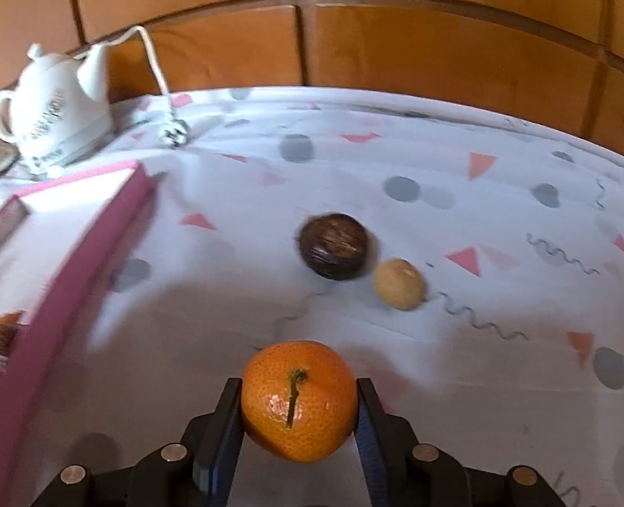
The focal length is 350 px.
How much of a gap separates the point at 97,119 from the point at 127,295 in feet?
1.118

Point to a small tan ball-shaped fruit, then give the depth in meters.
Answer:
(398,283), 0.170 meters

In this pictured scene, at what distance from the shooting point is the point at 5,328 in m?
0.132

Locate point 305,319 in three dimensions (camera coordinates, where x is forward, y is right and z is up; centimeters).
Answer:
(17.3, -0.3, -3.4)

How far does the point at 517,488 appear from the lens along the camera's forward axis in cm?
5.5

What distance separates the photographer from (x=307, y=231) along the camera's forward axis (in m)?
0.200

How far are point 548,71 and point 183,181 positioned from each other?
1.422ft

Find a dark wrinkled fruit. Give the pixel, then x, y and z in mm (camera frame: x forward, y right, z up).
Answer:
[334,246], at (189, 12, 4)

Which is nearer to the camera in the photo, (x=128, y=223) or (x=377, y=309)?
(x=377, y=309)

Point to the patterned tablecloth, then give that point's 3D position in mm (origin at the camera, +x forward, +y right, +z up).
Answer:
(502, 218), at (241, 149, 31)

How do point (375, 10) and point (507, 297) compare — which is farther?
point (375, 10)

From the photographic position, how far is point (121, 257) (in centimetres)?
21.1

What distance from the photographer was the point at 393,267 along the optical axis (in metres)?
0.175

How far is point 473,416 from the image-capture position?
129 millimetres

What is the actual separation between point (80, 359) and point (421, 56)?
0.442 meters

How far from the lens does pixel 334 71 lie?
0.396m

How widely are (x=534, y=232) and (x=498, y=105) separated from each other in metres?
0.224

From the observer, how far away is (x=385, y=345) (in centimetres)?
16.1

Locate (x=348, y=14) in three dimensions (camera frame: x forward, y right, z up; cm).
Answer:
(34.2, 4.7, 29.0)

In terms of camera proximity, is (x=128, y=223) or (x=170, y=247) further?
(x=128, y=223)
